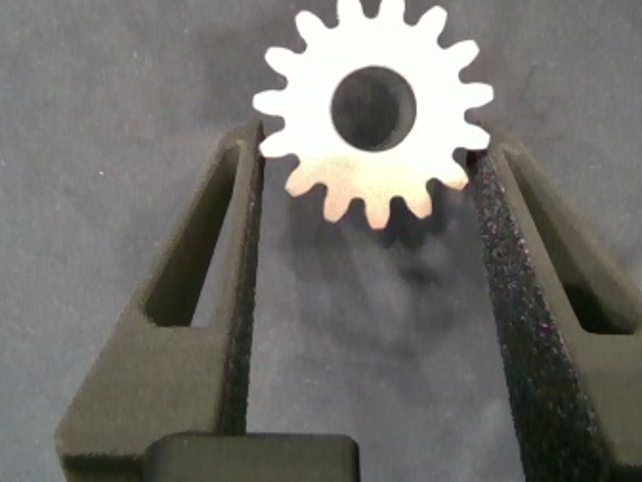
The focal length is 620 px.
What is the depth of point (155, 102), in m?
0.15
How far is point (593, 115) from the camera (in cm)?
15.8
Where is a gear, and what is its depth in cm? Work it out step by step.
Position in the image: (375, 44)
Opposite edges: (299, 29), (447, 187)
Size in the image = √((447 - 299)² + (187 - 29)²) = 216 px
True size ≈ 4.2 cm
Distance = focal length × true size / size in the image = 620 × 4.2 / 216 = 12.1 cm
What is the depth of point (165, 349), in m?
0.07
